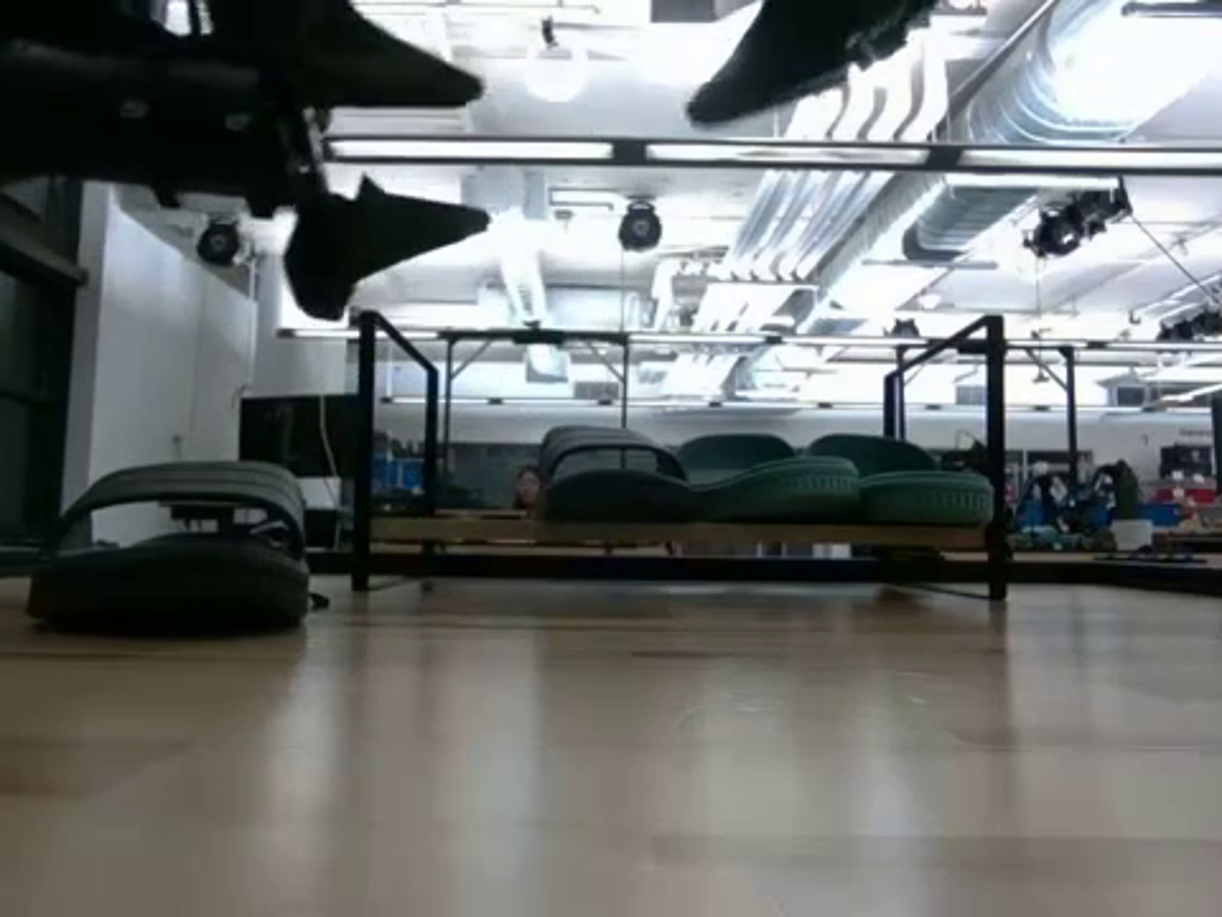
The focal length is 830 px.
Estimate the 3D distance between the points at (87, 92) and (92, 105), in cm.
0.5
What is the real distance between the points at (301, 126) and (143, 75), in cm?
6.4
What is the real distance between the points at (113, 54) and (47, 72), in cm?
2.7
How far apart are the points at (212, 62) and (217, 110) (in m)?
0.033
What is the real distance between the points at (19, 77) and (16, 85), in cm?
0.3
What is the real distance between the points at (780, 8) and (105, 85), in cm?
28.6
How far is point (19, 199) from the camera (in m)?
0.363
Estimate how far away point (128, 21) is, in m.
0.374
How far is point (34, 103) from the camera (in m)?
0.342
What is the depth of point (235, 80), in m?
0.351
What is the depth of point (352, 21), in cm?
33.8
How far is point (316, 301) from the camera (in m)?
0.422
